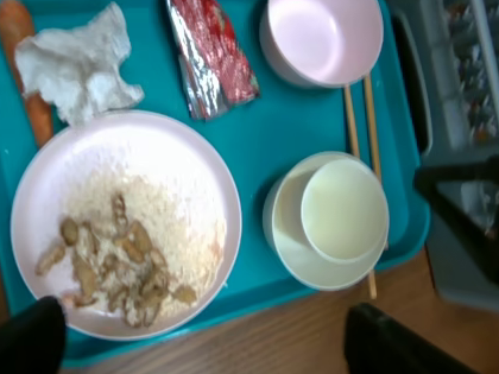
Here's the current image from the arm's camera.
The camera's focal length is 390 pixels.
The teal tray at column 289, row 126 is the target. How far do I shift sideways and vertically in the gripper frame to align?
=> 8.2 cm right, 4.8 cm down.
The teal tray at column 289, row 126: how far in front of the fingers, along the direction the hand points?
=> ~29.5 cm.
